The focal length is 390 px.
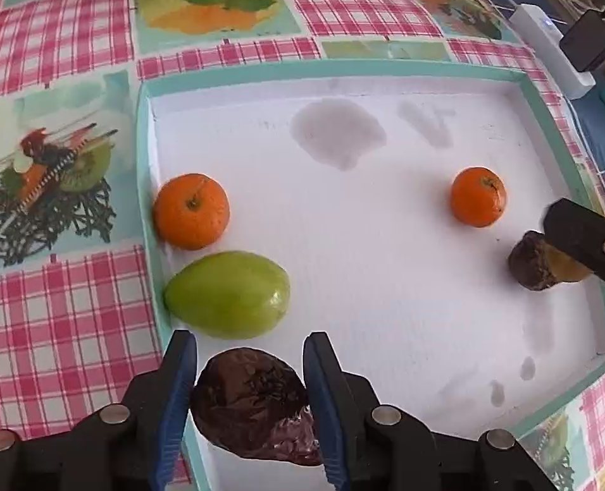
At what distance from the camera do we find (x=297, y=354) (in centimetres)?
18.3

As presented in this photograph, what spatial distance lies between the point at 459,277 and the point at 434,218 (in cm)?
3.8

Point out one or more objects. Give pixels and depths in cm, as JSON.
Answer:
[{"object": "white tray", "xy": [366, 237], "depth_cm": 21.0}, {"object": "green fruit", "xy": [228, 294], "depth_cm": 15.4}, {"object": "dark wrinkled fruit", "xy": [255, 406], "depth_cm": 9.8}]

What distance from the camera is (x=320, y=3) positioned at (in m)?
0.262

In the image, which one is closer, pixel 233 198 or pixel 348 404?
pixel 348 404

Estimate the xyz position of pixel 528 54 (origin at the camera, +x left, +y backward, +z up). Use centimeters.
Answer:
(-23.7, -31.0, 18.8)

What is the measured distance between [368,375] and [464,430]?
0.236 ft

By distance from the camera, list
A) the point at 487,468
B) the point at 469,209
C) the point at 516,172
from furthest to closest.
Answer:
the point at 516,172, the point at 469,209, the point at 487,468

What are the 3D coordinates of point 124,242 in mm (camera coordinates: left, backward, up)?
(90, -182, 1)

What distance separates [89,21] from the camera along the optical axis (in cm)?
21.6

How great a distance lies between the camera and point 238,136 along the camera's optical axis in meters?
0.212

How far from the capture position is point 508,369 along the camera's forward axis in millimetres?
207

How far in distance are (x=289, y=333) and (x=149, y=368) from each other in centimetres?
7.0

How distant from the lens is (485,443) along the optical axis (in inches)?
2.69

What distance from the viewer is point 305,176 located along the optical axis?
213 mm

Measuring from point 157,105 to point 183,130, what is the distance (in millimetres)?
21

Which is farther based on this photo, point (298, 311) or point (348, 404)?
point (298, 311)

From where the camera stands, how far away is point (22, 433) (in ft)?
0.458
